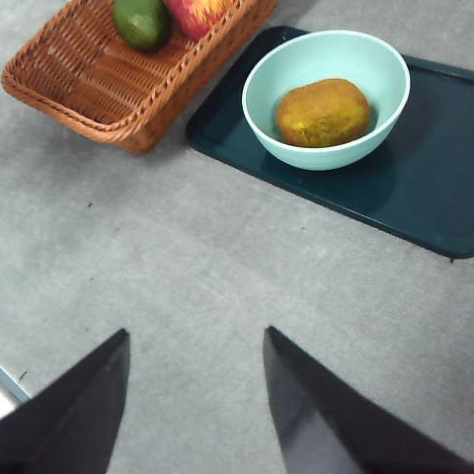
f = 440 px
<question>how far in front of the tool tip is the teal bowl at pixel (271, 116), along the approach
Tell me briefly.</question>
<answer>11.0 in.</answer>
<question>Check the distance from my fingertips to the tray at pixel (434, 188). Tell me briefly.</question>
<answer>11.1 in away.</answer>
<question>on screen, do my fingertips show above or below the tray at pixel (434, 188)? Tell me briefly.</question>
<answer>In the image, the fingertips are below the tray at pixel (434, 188).</answer>
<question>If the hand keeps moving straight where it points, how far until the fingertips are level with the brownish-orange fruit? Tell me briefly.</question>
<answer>9.6 in forward.</answer>
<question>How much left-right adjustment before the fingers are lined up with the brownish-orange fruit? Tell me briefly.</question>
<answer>Roughly 3.8 in right.</answer>
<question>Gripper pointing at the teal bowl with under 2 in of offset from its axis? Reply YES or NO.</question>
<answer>NO</answer>
